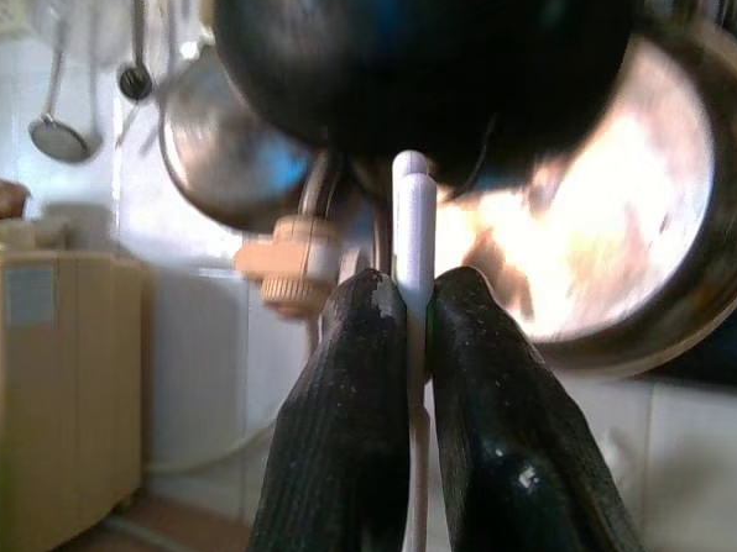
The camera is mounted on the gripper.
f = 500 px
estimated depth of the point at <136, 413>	21.1 in.
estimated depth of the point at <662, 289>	11.9 in.
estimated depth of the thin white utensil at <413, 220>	3.5 in.
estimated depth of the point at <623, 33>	11.9 in.
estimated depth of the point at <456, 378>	2.7 in.
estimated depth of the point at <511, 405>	2.5 in.
